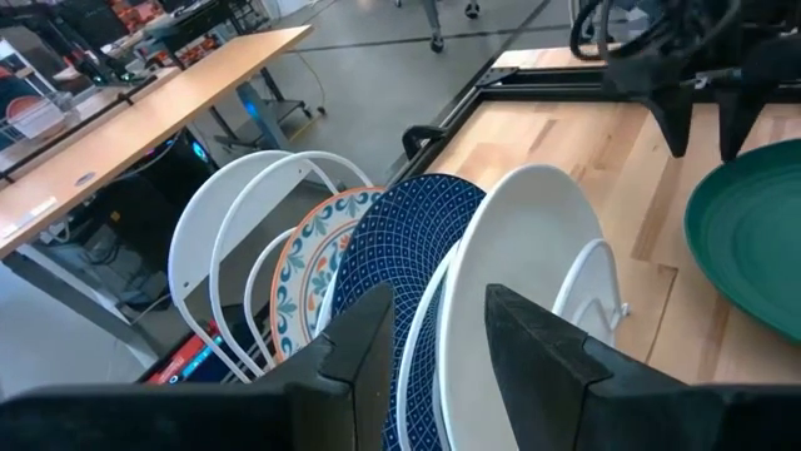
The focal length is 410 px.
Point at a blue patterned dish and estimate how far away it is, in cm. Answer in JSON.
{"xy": [316, 246], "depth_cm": 33.1}
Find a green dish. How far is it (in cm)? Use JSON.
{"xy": [744, 206], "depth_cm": 39.0}
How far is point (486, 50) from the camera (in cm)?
285.0
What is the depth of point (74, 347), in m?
2.096
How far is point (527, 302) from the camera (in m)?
0.093
